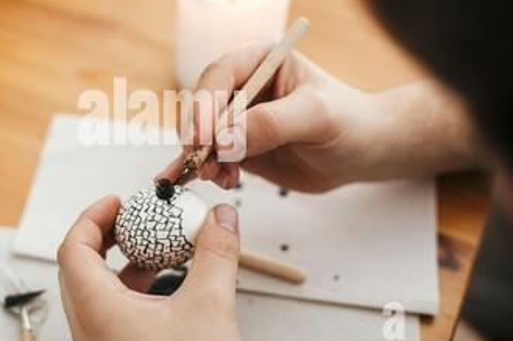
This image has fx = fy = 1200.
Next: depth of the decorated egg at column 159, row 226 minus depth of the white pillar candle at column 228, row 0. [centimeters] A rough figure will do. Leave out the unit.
-14
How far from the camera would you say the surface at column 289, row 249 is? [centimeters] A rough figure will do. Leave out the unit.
68
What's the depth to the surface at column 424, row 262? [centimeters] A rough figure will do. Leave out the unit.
67
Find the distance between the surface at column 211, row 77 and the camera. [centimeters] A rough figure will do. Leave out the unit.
65
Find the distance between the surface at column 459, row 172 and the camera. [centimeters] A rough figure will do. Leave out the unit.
72
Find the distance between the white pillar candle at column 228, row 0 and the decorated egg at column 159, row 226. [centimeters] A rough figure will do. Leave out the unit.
19
